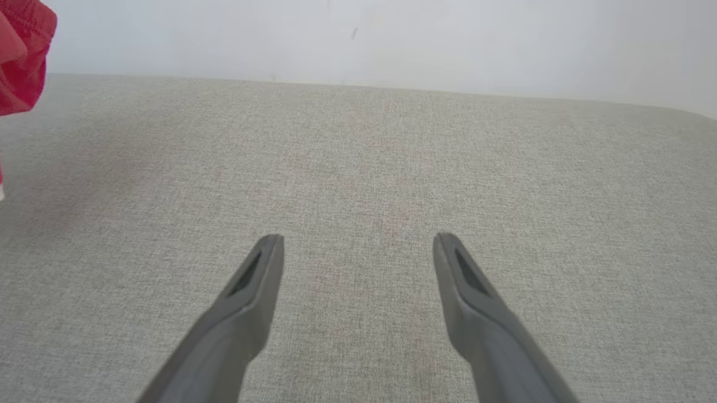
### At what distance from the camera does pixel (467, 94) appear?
Depth: 14.4 inches.

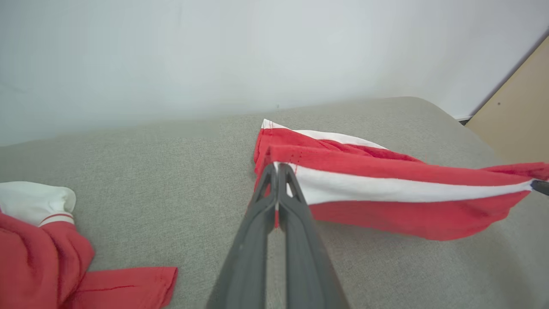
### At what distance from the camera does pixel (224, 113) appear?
Depth: 21.6 inches.

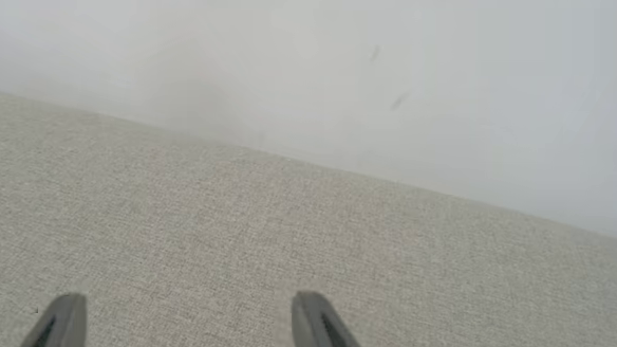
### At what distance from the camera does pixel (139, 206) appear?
Depth: 10.8 inches.

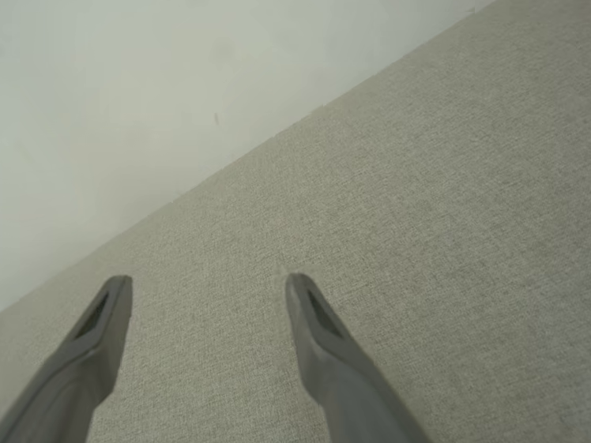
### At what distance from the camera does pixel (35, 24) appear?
Depth: 16.7 inches.

